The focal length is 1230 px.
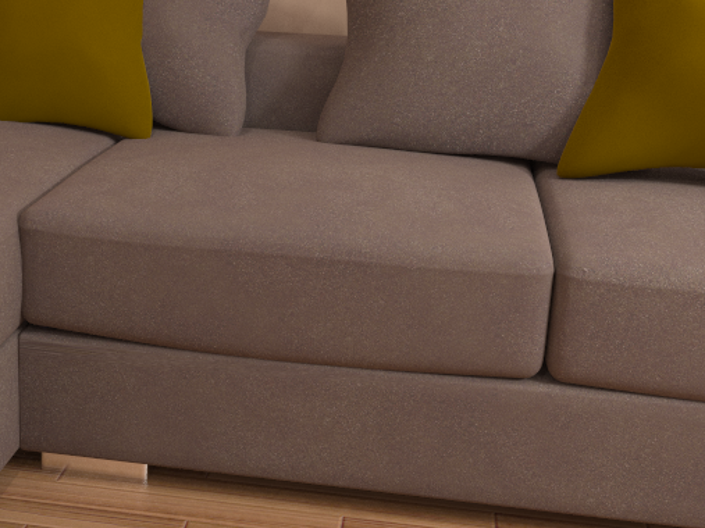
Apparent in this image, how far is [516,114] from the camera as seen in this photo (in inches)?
112

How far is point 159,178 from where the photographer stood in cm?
249

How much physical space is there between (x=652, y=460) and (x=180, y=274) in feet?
3.02

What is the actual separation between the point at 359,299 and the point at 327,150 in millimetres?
657

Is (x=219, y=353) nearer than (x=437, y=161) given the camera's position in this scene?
Yes

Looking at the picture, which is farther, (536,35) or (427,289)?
(536,35)

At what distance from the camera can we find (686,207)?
98.5 inches

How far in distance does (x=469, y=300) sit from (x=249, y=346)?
0.41 metres

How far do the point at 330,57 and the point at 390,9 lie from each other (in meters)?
0.26

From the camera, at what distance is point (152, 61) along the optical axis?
3.01m

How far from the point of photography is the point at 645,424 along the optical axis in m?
2.28

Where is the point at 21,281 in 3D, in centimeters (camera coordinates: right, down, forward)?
(-63, 3, 231)

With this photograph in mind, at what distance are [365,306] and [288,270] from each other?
0.50 feet

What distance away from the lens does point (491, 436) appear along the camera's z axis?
2319 mm

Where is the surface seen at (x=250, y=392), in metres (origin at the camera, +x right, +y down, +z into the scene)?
(-0.19, 0.24, 2.33)

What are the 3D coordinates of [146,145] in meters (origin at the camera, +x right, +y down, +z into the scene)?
(-0.48, -0.28, 2.85)

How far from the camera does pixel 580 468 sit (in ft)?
7.61

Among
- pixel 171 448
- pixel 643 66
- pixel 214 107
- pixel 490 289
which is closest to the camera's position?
pixel 490 289

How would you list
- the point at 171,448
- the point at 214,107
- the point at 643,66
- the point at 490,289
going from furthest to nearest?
the point at 214,107
the point at 643,66
the point at 171,448
the point at 490,289

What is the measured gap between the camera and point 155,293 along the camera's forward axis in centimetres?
228

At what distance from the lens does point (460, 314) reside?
7.37ft

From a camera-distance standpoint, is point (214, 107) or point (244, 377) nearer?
point (244, 377)

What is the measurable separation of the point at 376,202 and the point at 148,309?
485 millimetres
